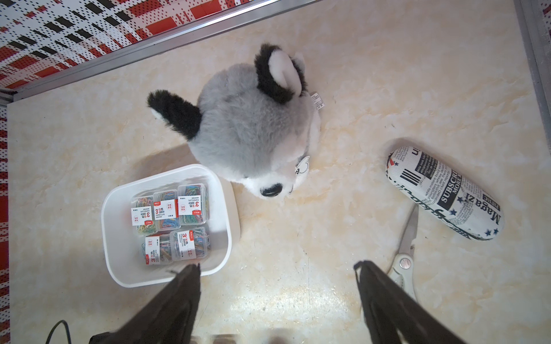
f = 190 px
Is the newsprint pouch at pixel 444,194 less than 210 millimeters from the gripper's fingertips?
no
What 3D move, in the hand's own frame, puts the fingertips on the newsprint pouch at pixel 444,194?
227 millimeters right; 59 millimeters down; 162 millimeters forward
